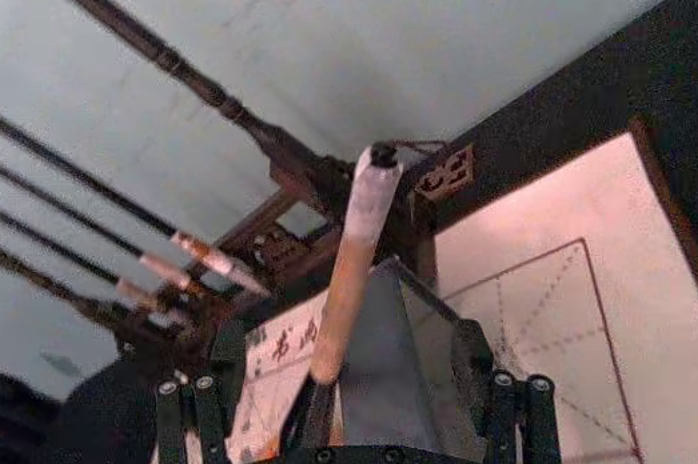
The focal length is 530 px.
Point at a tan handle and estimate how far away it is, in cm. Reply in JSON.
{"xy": [357, 254], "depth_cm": 18.8}
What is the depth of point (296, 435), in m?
0.257
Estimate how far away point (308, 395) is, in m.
0.248
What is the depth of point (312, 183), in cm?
29.7
